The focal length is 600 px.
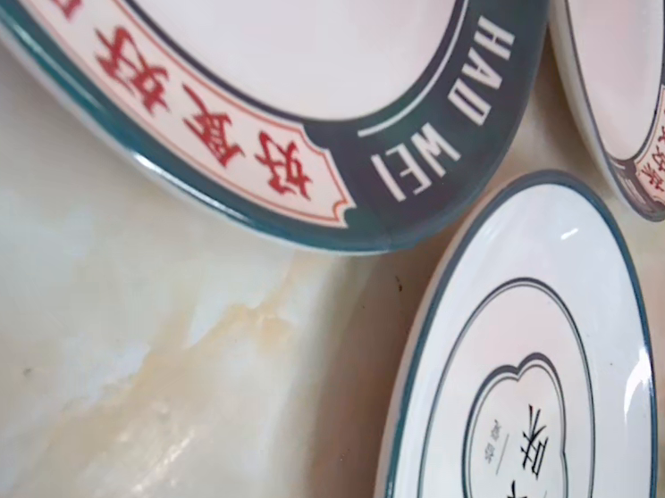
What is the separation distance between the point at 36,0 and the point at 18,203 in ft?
0.09

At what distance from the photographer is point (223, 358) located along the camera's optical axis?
11.0 cm

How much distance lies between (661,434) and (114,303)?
0.32 meters

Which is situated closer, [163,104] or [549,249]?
[163,104]

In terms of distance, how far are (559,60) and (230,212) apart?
0.15m

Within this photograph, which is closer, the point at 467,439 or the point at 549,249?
the point at 467,439

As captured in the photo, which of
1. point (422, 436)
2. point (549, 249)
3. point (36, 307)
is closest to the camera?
point (36, 307)

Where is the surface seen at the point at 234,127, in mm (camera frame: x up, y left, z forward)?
(19, 17, 101)

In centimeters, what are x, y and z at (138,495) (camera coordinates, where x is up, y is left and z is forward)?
(-3.9, 3.3, 9.4)

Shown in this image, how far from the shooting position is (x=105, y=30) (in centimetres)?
8.2

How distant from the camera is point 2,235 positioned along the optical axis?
0.263 ft

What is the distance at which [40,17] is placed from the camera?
0.232ft

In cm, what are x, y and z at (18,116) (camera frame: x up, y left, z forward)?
(1.8, 4.6, 8.4)

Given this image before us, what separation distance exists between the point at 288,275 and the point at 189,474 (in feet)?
0.14

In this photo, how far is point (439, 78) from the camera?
0.15 metres

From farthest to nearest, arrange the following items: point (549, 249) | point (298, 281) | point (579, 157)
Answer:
point (579, 157) → point (549, 249) → point (298, 281)

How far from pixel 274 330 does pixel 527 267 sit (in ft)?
0.33

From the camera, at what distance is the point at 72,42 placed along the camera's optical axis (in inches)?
2.92

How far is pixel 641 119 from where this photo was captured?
28.5 centimetres

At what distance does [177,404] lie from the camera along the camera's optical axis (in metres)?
0.10

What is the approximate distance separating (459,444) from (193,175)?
0.11 m

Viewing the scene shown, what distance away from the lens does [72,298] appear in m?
0.09
